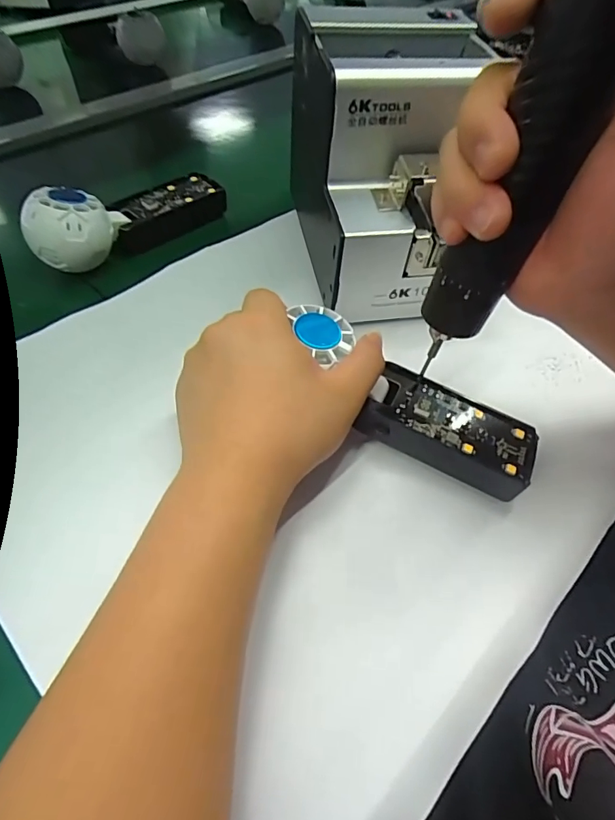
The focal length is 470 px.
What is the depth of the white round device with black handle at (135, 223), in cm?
40.6
